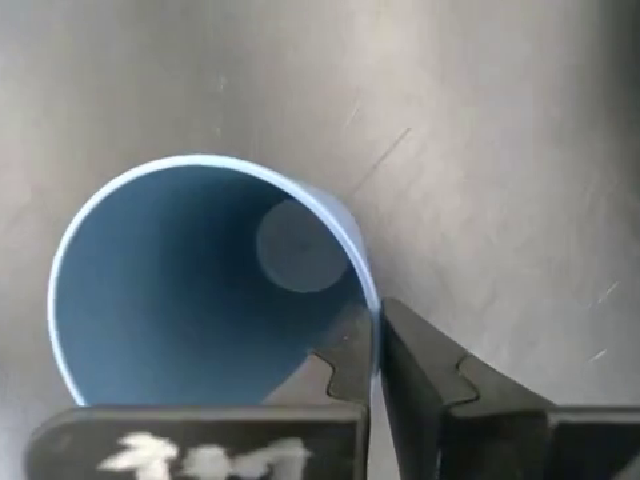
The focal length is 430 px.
What's the straight distance from point (515, 150) over to point (208, 107) (centimetres)?
Answer: They're about 18.4 centimeters apart.
What depth would a depth sensor at the camera report for point (274, 422) (centimetres)?
Answer: About 3.4 centimeters from the camera.
how far away is point (515, 150) from the camera in this shot
Use centimetres.
Answer: Its depth is about 24.3 centimeters.
